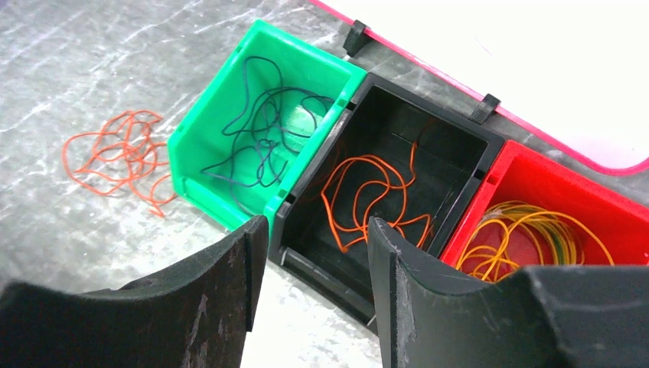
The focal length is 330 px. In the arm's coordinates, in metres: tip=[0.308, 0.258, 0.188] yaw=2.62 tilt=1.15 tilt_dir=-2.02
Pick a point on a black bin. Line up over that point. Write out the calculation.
Black bin: at (390, 119)
Going straight down, the gripper lands at: (353, 251)
Offset right in the picture ≈ 0.039 m
Offset up in the picture ≈ 0.119 m
Picture right, in the arm's axes = (cos(yaw), sin(yaw)) = (cos(2.62), sin(2.62)) = (-0.867, 0.498)
Picture up, in the arm's axes = (-sin(yaw), cos(yaw)) = (-0.498, -0.867)
Move = offset right × picture right + offset up × picture up = 0.039 × (-0.867, 0.498) + 0.119 × (-0.498, -0.867) = (-0.093, -0.084) m
Goal = tip + move = (0.308, 0.258) + (-0.093, -0.084) = (0.215, 0.174) m
Distance to move = √((-0.093)² + (-0.084)²) = 0.125 m
Lined up before the move (within 0.02 m)? 0.125 ≥ 0.02, so no
